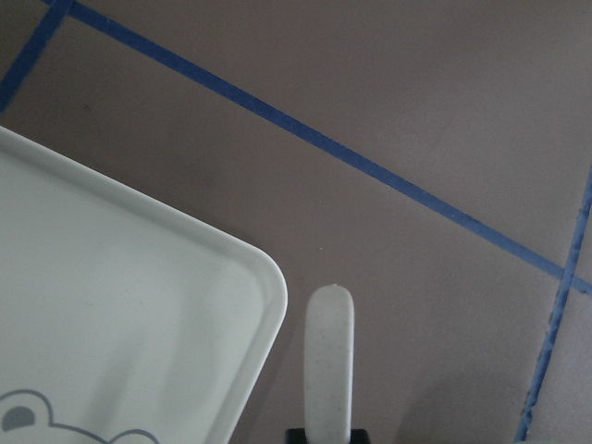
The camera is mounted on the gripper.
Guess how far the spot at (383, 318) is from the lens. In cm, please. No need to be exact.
Roughly 29 centimetres.
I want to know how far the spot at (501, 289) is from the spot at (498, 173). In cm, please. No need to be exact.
My estimate is 9 centimetres.
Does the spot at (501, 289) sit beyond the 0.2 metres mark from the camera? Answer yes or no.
yes
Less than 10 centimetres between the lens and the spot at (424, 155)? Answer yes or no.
no
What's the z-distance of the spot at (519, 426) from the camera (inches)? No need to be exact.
12 inches or so.
